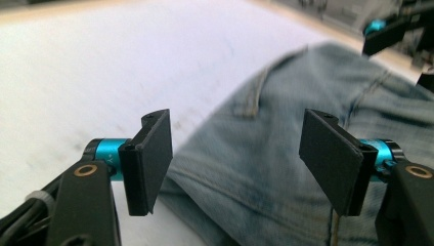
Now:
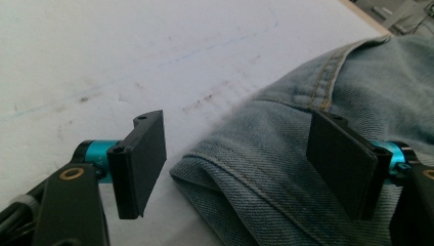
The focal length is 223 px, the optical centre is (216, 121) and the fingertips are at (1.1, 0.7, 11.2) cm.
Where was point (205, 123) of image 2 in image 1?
[176, 144]
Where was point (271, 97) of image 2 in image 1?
[218, 112]
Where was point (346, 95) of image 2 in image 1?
[269, 102]
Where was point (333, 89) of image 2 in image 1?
[259, 98]
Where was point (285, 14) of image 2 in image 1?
[238, 42]
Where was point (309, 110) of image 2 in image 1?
[243, 116]
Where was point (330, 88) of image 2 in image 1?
[256, 97]
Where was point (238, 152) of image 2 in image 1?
[200, 161]
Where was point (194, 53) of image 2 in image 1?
[162, 93]
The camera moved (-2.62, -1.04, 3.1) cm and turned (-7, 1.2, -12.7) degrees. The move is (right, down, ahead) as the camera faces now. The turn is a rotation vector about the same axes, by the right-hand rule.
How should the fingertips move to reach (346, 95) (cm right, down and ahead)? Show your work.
Same point in image 1: (269, 102)
Lens distortion: small
Without the rotation = (269, 102) rotated by (7, -1.2, 12.7) degrees = (271, 86)
Parallax in x = 271 - 346 = -75 px
Pixels from centre = 271 - 216 = 55 px
Depth = (focal length × move right - pixels from centre × move ahead) / parallax = (223 × (-2.62) - 55 × 3.1) / (-75) = (-584.26 - 170.5) / (-75) = -754.76 / (-75) = 10.1 cm
Right of the camera = (x - centre x) × depth / focal length = (346 - 216) × 10.1 / 223 = 5.9 cm
Down from the camera = (y - centre y) × depth / focal length = (95 - 121) × 10.1 / 223 = -1.2 cm
Offset = (right, down, depth) - fingertips = (5.9, -1.2, 10.1) - (1.1, 0.7, 11.2) = (4.8, -1.9, -1.1) cm
Would closing now pinch that exact spot? no
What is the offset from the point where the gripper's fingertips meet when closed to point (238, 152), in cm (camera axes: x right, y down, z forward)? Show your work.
Same point in image 1: (200, 161)
Lens distortion: small
Without the rotation = (200, 161) rotated by (7, -1.2, 12.7) degrees = (190, 129)
Parallax in x = 190 - 238 = -48 px
Pixels from centre = 190 - 216 = -26 px
Depth = (focal length × move right - pixels from centre × move ahead) / parallax = (223 × (-2.62) - (-26) × 3.1) / (-48) = (-584.26 - (-80.6)) / (-48) = -503.66 / (-48) = 10.5 cm
Right of the camera = (x - centre x) × depth / focal length = (238 - 216) × 10.5 / 223 = 1.0 cm
Down from the camera = (y - centre y) × depth / focal length = (152 - 121) × 10.5 / 223 = 1.5 cm
Offset = (right, down, depth) - fingertips = (1.0, 1.5, 10.5) - (1.1, 0.7, 11.2) = (-0.1, 0.8, -0.7) cm
Would closing now pinch that exact spot? yes
